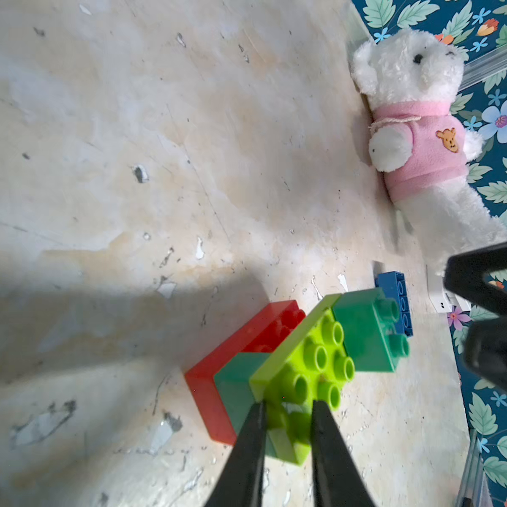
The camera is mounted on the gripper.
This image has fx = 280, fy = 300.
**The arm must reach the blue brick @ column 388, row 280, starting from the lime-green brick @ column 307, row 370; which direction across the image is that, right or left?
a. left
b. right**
b.

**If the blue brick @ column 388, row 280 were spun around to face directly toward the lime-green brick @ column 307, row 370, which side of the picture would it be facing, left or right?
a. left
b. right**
a.

